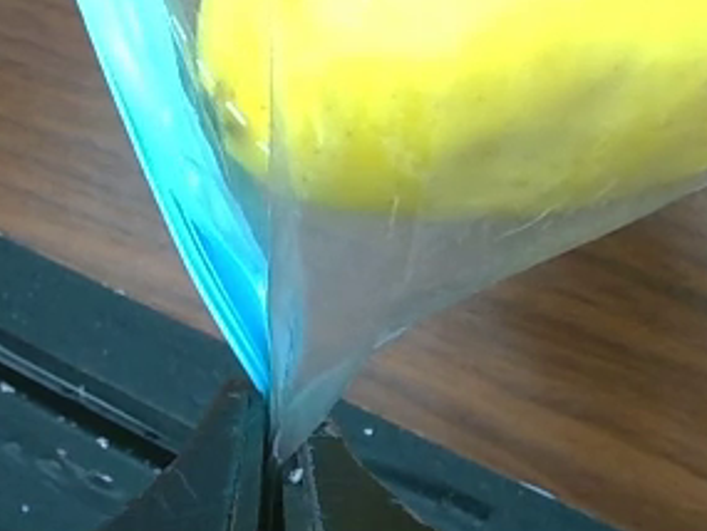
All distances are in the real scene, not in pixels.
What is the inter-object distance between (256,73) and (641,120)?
0.143ft

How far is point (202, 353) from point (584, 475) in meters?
0.09

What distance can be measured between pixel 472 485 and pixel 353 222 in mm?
122

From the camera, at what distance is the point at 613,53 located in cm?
10.6

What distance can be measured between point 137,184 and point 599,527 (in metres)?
0.13

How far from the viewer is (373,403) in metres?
0.22

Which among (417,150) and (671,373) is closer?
(417,150)

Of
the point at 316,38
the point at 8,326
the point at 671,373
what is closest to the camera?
the point at 316,38

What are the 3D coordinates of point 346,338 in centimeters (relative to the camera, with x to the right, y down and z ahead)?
(-0.1, 0.9, 11.8)

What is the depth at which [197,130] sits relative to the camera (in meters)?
0.12

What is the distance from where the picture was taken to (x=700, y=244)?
196 millimetres

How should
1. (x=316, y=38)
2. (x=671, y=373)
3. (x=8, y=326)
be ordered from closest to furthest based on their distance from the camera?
1. (x=316, y=38)
2. (x=671, y=373)
3. (x=8, y=326)

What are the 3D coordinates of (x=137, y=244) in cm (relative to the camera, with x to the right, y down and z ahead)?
(-5.3, -0.5, 23.8)

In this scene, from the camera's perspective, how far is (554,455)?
21.1 cm

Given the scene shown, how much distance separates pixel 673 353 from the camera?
20.1cm

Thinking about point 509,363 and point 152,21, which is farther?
point 509,363

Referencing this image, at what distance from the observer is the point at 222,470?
0.339ft

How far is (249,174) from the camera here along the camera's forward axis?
116 mm

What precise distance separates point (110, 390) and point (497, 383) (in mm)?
99

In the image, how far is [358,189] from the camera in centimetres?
11.2

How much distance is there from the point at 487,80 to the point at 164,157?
4.2cm

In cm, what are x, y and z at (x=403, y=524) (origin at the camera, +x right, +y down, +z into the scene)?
(0.4, 2.4, 9.0)

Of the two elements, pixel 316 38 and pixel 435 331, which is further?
pixel 435 331
